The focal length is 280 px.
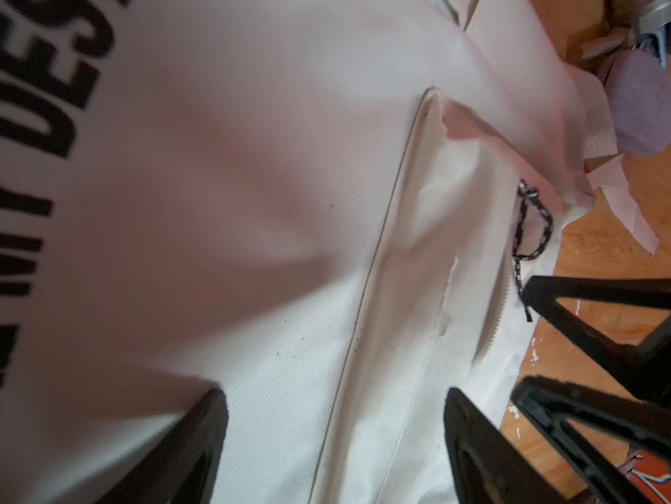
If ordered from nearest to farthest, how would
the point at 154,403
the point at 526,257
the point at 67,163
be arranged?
1. the point at 67,163
2. the point at 154,403
3. the point at 526,257

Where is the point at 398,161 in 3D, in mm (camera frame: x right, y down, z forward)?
(27, -36, 119)

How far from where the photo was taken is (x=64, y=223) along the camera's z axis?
2.74 inches

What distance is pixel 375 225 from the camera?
12.2 cm

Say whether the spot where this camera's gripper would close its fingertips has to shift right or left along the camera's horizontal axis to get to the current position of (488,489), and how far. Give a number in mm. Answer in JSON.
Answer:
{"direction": "right", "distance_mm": 41}

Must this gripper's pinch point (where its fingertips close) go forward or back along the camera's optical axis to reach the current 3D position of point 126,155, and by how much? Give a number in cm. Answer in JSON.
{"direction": "back", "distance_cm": 2.2}

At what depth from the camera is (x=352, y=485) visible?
5.34 inches

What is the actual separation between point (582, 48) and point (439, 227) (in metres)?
0.249

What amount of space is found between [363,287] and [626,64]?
0.298m

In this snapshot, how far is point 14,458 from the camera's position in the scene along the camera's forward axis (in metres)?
0.075

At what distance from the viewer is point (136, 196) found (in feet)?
0.251

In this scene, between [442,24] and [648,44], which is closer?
[442,24]

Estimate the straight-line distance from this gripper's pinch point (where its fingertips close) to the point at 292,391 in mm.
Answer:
30

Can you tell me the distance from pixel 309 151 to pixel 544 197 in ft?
0.467

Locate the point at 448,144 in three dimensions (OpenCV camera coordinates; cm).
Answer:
(4.6, -4.1, 11.4)

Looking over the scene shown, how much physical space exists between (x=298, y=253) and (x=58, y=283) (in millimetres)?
67

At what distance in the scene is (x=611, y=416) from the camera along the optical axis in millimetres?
96

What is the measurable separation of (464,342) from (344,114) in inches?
4.34

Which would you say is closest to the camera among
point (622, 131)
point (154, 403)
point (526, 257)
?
point (154, 403)

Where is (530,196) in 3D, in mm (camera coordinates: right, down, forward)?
(103, -27, 148)

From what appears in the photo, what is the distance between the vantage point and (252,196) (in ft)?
0.303

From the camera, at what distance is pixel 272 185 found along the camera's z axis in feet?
0.310

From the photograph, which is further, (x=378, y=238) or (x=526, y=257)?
(x=526, y=257)

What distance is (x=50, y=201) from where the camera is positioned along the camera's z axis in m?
0.067

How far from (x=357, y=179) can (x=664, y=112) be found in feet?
1.202

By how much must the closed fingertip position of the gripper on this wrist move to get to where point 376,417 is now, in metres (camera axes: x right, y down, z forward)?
(0.020, 0.023, 0.036)

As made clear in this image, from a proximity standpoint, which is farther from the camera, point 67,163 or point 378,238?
point 378,238
